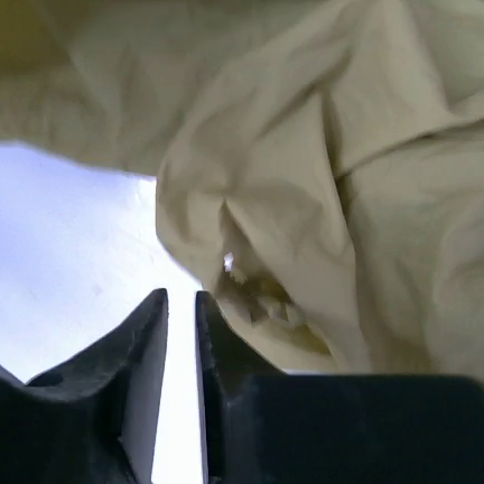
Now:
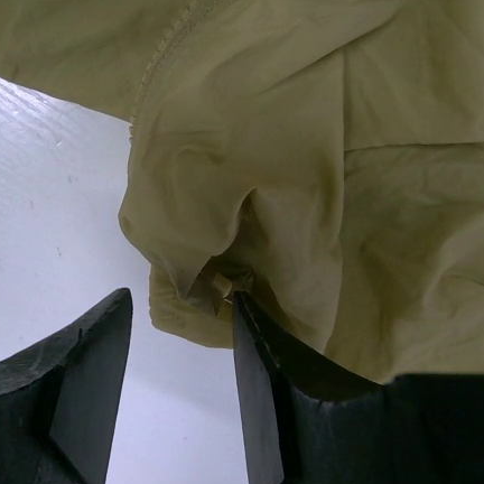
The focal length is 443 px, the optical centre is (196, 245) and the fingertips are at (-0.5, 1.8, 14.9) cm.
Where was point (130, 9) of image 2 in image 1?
[175, 108]
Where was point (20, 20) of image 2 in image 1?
[118, 134]
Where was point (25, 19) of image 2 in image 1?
[120, 132]
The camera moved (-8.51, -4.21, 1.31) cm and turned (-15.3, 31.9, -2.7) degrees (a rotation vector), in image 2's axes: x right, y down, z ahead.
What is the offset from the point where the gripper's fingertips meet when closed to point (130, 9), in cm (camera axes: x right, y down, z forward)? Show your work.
In image 1: (175, 108)
Lens distortion: small
Without the rotation = (175, 108) rotated by (15.3, -31.9, 2.7) degrees = (-125, -101)
Parallax in x = -125 - 130 = -255 px
Pixels from centre = -125 - 196 = -321 px
Depth = (focal length × move right - pixels from centre × move ahead) / parallax = (443 × (-8.51) - (-321) × 1.31) / (-255) = (-3769.93 - (-420.51)) / (-255) = -3349.42 / (-255) = 13.1 cm
Right of the camera = (x - centre x) × depth / focal length = (130 - 196) × 13.1 / 443 = -2.0 cm
Down from the camera = (y - centre y) × depth / focal length = (9 - 245) × 13.1 / 443 = -7.0 cm
From the fingertips = (right, down, depth) - fingertips = (-2.0, -7.0, 13.1) - (-0.5, 1.8, 14.9) = (-1.5, -8.8, -1.8) cm
Between the fingers? no
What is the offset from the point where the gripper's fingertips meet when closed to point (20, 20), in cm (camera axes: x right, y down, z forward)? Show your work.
In image 1: (118, 134)
Lens distortion: small
Without the rotation = (118, 134) rotated by (15.3, -31.9, 2.7) degrees = (-229, -89)
Parallax in x = -229 - 20 = -249 px
Pixels from centre = -229 - 196 = -425 px
Depth = (focal length × move right - pixels from centre × move ahead) / parallax = (443 × (-8.51) - (-425) × 1.31) / (-249) = (-3769.93 - (-556.75)) / (-249) = -3213.18 / (-249) = 12.9 cm
Right of the camera = (x - centre x) × depth / focal length = (20 - 196) × 12.9 / 443 = -5.1 cm
Down from the camera = (y - centre y) × depth / focal length = (20 - 245) × 12.9 / 443 = -6.6 cm
From the fingertips = (right, down, depth) - fingertips = (-5.1, -6.6, 12.9) - (-0.5, 1.8, 14.9) = (-4.6, -8.4, -2.0) cm
Between the fingers? no
